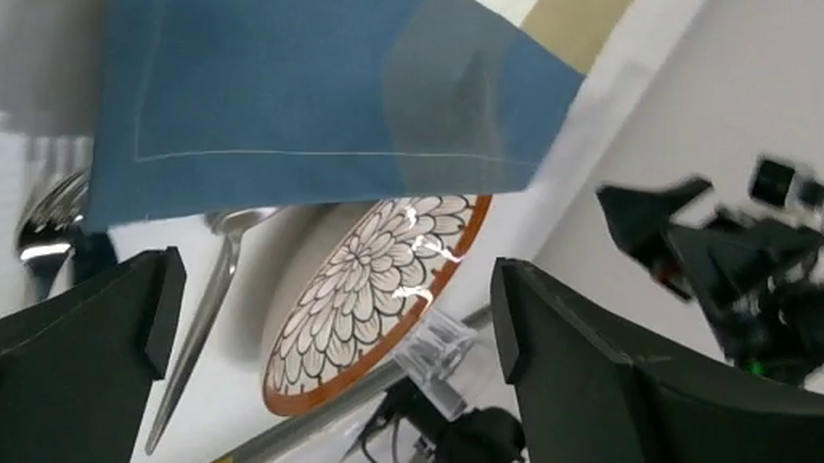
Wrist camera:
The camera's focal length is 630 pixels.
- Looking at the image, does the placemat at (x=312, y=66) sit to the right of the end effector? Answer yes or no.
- no
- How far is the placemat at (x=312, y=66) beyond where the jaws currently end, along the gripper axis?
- about 127 mm
